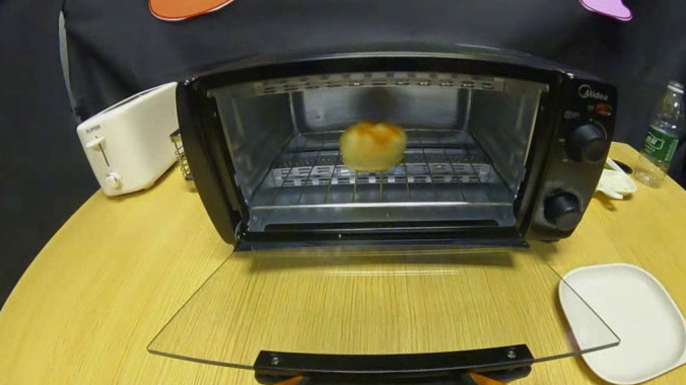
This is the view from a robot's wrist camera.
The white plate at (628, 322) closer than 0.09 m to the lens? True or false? false
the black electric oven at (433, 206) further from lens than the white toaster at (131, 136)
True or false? false
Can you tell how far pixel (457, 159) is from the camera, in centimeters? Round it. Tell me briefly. Along the camera's viewing axis, pixel (457, 159) is 34 cm out.
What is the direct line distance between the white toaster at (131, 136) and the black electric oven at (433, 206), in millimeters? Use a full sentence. The segment joining the white toaster at (131, 136) and the black electric oven at (433, 206) has a length of 425 mm.
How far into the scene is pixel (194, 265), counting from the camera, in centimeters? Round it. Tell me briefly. Pixel (194, 265) lies at roughly 29 cm from the camera.
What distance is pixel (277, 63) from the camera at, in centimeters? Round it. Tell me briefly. From the lens, pixel (277, 63) is about 20 cm away.
